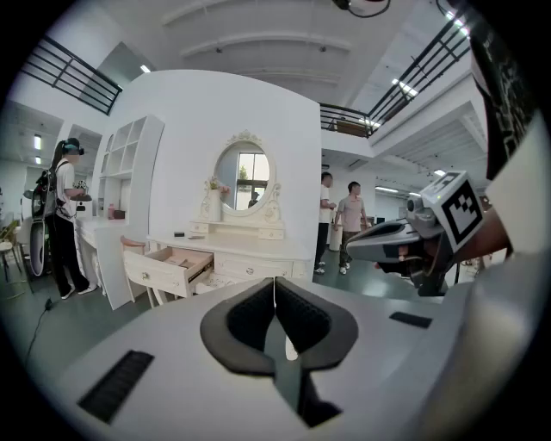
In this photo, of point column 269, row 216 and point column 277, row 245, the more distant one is point column 269, row 216.
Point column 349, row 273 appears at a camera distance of 78.1 in.
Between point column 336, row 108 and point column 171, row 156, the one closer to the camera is point column 171, row 156.
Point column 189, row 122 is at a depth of 40.7 in.
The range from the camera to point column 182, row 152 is 41.1 in.
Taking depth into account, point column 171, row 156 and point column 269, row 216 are 46.7 in apart.
